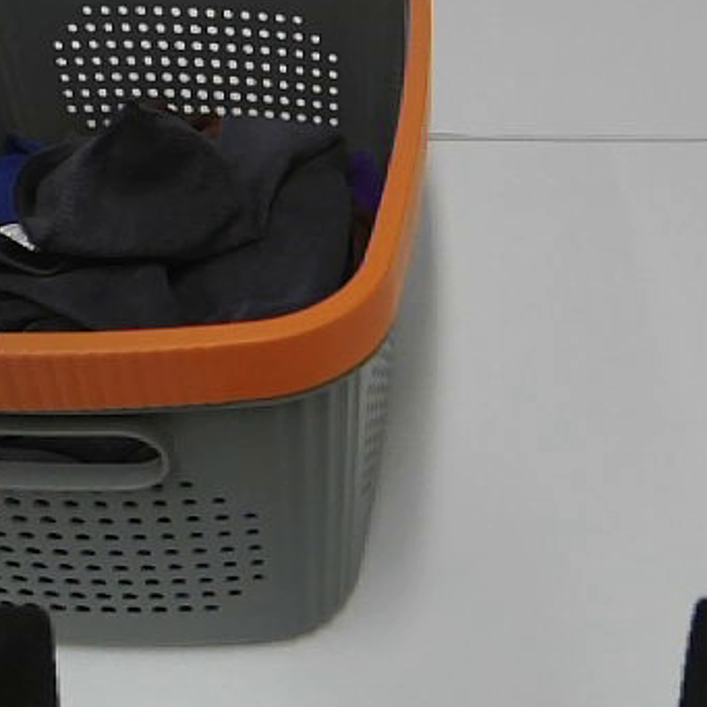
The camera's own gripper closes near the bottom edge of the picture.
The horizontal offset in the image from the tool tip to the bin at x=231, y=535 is 4.6 cm to the left.
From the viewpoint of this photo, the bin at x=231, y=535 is 37.2 cm away.
